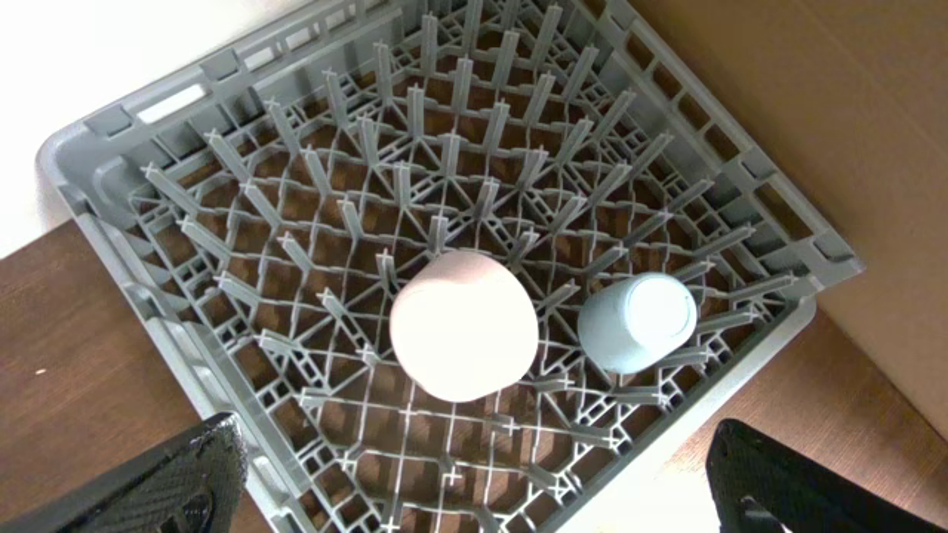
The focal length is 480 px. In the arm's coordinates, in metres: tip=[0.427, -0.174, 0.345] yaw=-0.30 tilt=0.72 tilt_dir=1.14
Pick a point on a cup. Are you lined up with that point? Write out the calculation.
Cup: pixel (462, 327)
Where the gripper would land if lowered straight down: (428, 413)
Gap right in the picture ~ 0.021 m
Gap up in the picture ~ 0.062 m
Picture right, in the arm's axes = (cos(yaw), sin(yaw)) = (cos(-0.30), sin(-0.30)) = (0.955, -0.296)
Picture up, in the arm's axes = (-sin(yaw), cos(yaw)) = (0.296, 0.955)
Move = gap right * picture right + gap up * picture up = 0.021 * (0.955, -0.296) + 0.062 * (0.296, 0.955) = (0.038, 0.053) m
Goal = tip + move = (0.427, -0.174) + (0.038, 0.053) = (0.465, -0.121) m
Length of the move = sqrt(0.038**2 + 0.053**2) = 0.065 m
Lined up (within 0.02 m)? 0.065 >= 0.02, so no
